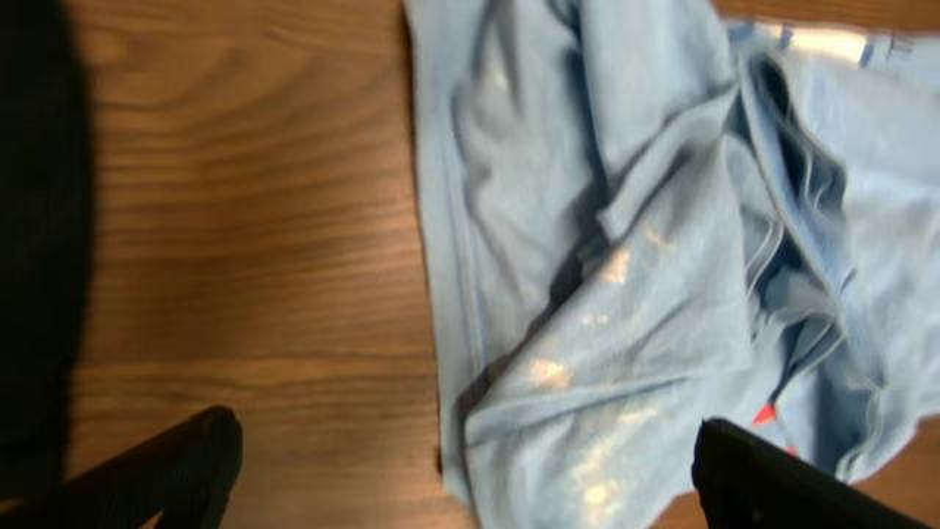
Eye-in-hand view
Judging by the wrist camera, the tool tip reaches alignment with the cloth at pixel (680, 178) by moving up.
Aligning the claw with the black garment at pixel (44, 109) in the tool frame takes 14.9 cm to the left and 4.9 cm up.
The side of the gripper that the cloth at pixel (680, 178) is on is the right.
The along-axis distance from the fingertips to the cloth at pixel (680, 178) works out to 12.7 cm.
